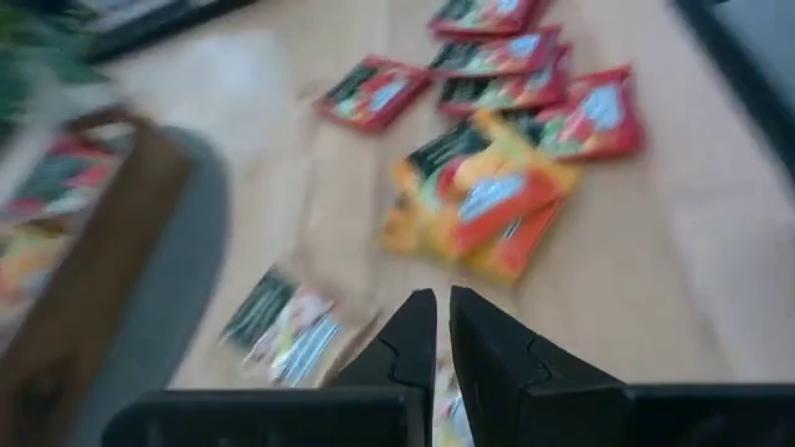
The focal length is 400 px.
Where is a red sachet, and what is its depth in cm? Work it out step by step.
Location: (385, 85)
Endpoints: (342, 122), (406, 66)
Size in pixels = sqrt((406 - 342)^2 + (122 - 66)^2) = 85 px
Actual size ≈ 6.2 cm
Depth = focal length * actual size / size in pixels = 400 * 6.2 / 85 = 29.2 cm
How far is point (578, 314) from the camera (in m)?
0.163
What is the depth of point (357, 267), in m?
0.214
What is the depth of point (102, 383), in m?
0.231
